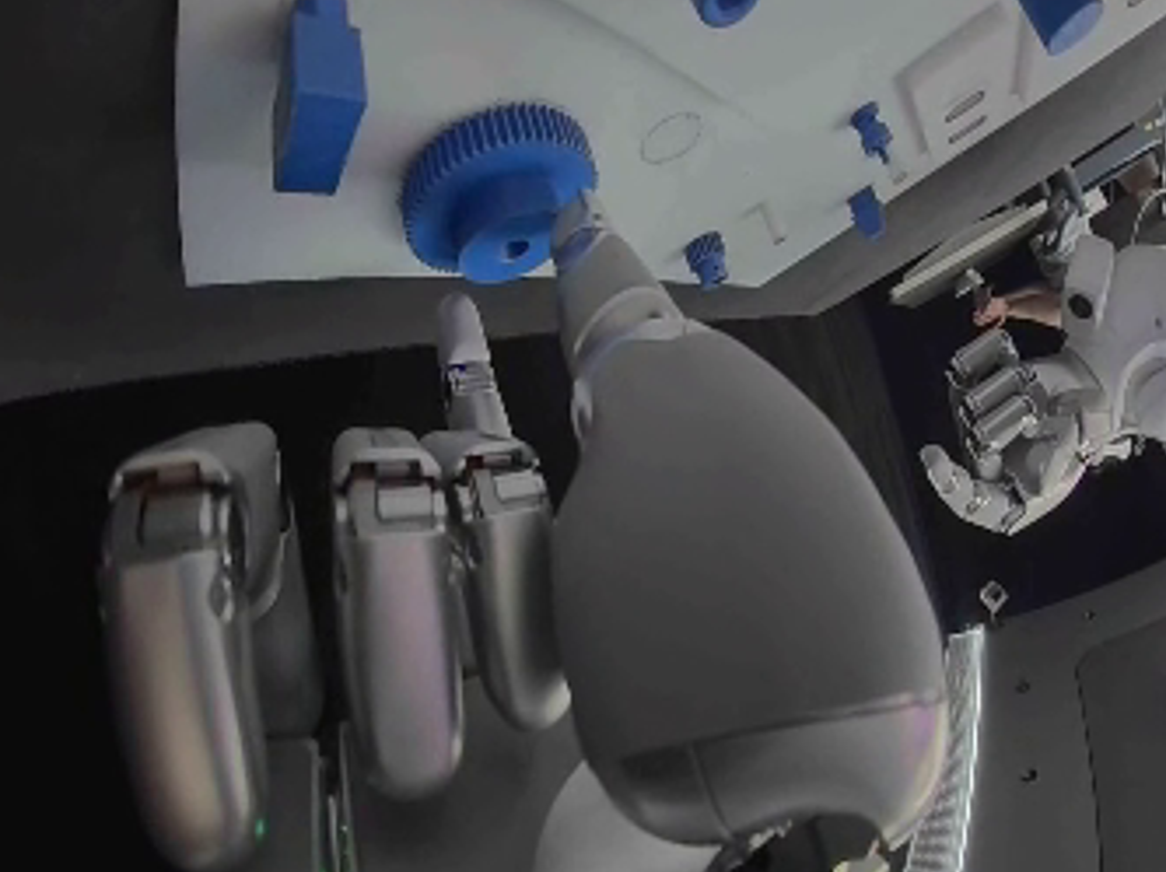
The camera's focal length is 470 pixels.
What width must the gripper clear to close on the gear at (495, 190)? 5 centimetres
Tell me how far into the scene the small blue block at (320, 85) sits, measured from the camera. 6 centimetres
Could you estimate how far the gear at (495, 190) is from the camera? 12 centimetres
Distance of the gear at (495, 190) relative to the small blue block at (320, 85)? 6 centimetres
